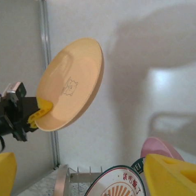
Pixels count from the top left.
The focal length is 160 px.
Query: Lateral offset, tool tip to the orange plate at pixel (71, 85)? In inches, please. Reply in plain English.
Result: Roughly 0.8 inches to the left.
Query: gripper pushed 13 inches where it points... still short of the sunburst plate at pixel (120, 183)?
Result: nope
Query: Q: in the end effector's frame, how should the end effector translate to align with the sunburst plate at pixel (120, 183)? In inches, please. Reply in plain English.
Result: 3.1 inches to the right and 8.2 inches down to line up with the sunburst plate at pixel (120, 183).
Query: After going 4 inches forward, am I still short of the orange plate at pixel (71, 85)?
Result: yep
